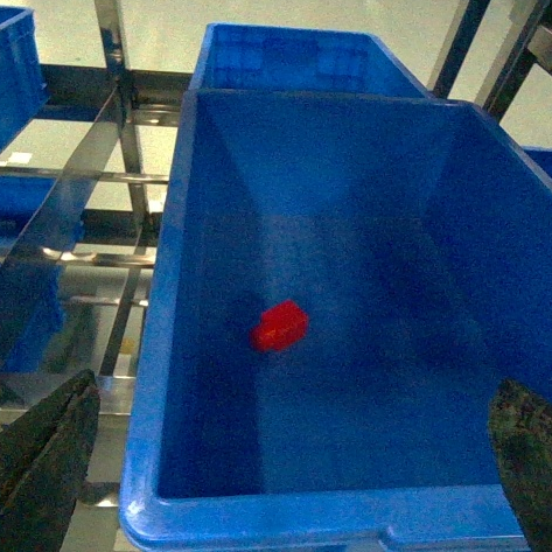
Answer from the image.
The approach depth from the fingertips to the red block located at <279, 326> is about 0.304 metres.
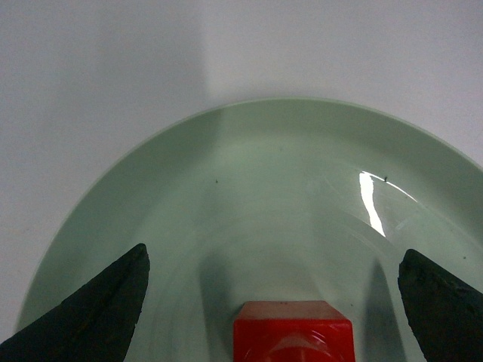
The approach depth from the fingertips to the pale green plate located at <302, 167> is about 0.038 metres.
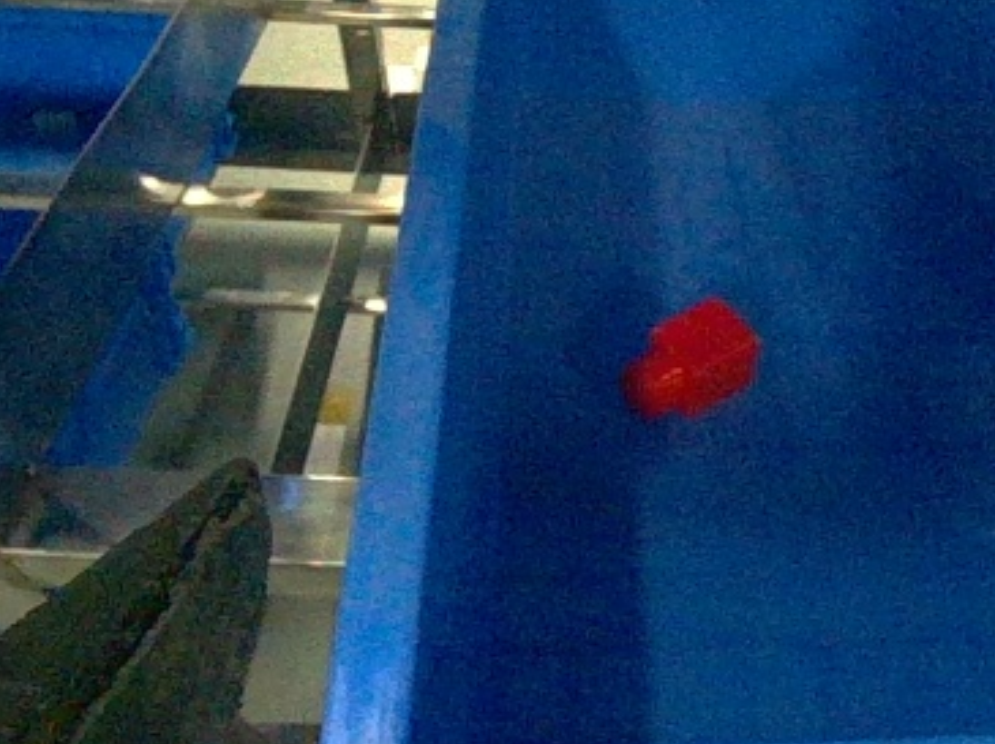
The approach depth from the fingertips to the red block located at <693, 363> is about 0.302 metres.
